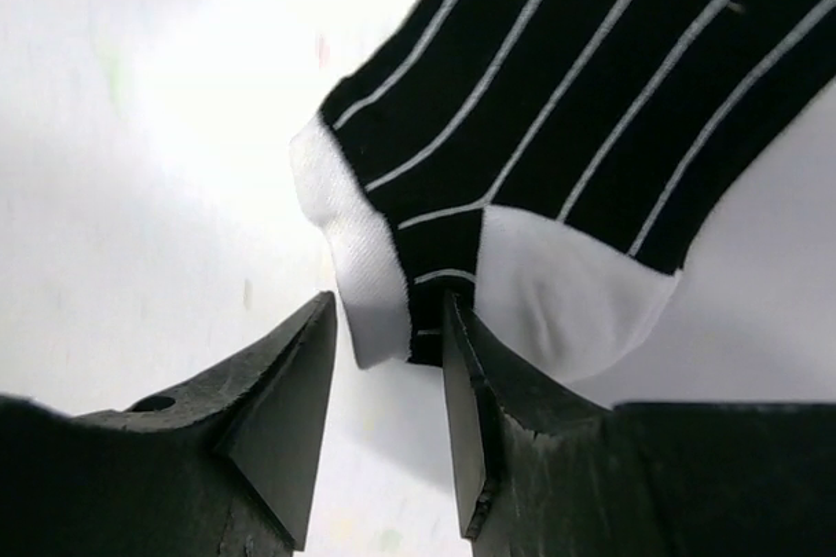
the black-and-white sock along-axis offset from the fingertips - 1.4 cm
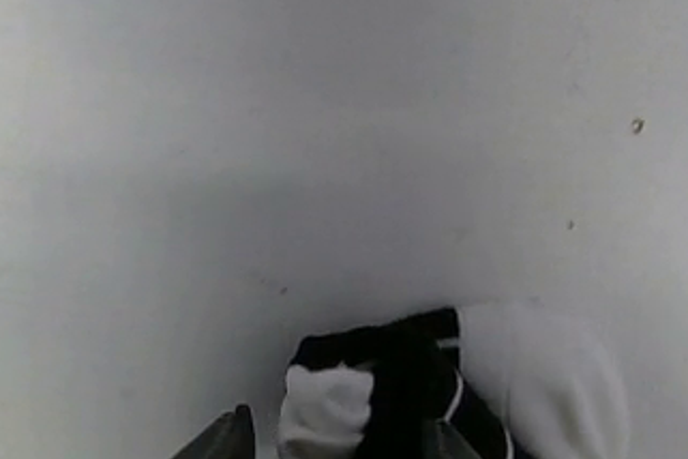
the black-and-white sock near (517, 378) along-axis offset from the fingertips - 2.7 cm
